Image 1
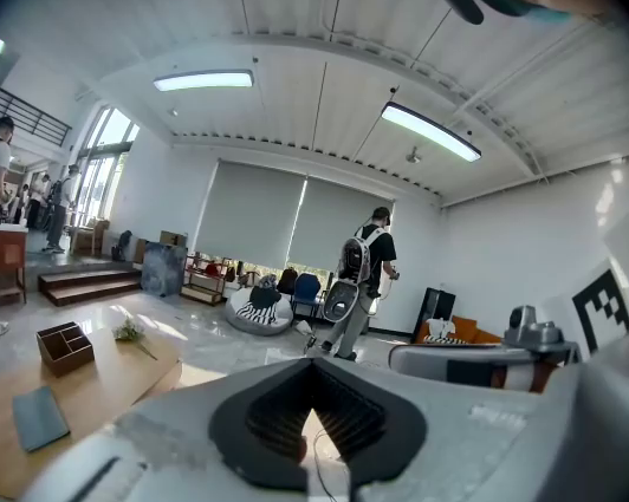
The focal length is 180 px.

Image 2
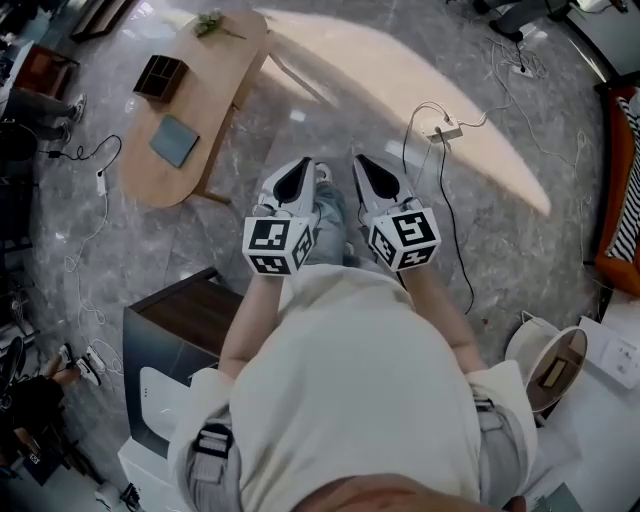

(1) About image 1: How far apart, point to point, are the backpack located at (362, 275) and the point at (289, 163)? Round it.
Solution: roughly 8 feet
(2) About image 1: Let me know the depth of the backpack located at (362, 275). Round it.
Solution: roughly 5 feet
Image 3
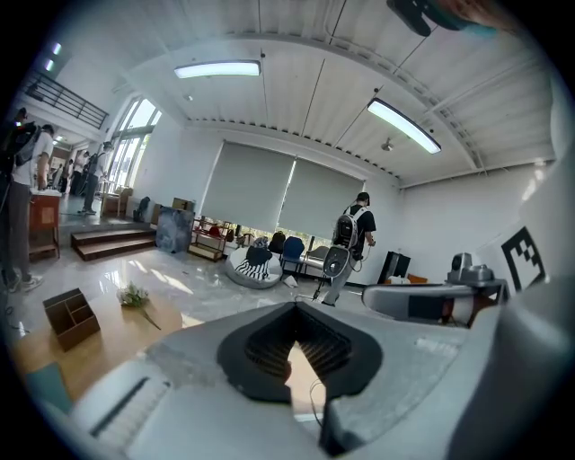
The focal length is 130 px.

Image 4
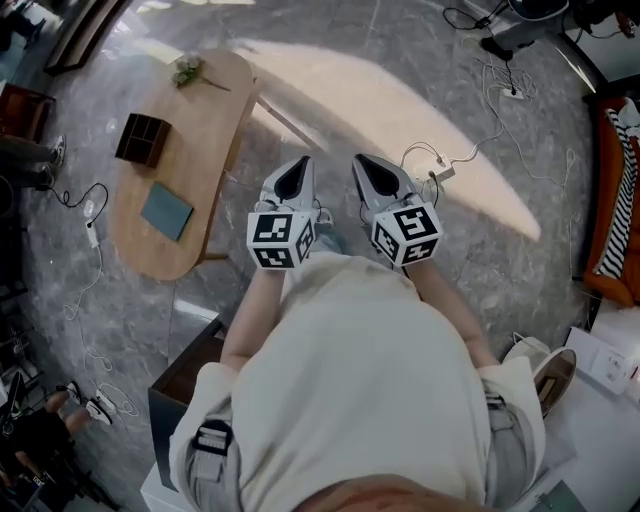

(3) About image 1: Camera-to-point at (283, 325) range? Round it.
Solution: roughly 7 feet
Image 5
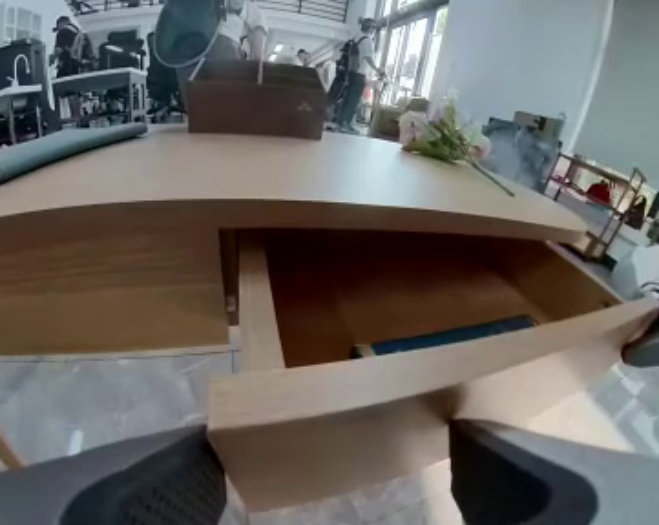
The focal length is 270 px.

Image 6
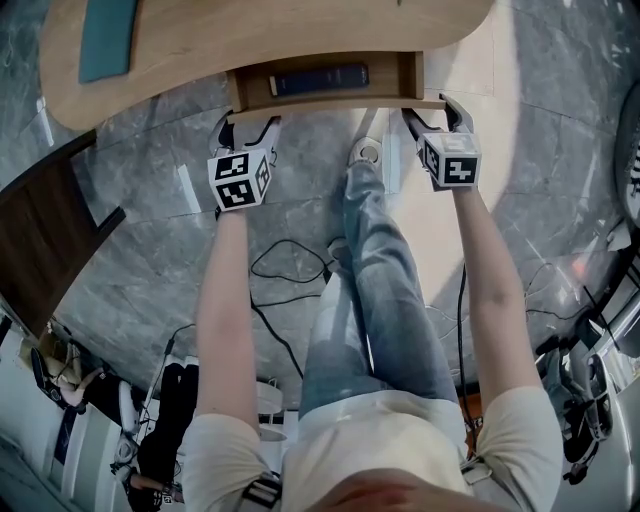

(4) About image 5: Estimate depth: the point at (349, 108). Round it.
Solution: roughly 11 feet
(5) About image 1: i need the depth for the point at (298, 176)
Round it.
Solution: roughly 10 feet
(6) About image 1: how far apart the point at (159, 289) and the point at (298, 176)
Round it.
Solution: roughly 10 feet
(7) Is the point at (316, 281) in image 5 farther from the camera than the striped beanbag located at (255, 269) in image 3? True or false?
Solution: false
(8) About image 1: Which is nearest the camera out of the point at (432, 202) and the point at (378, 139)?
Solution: the point at (378, 139)
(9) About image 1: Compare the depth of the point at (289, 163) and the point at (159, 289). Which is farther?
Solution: the point at (289, 163)
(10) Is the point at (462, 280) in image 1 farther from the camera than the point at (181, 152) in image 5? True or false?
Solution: true
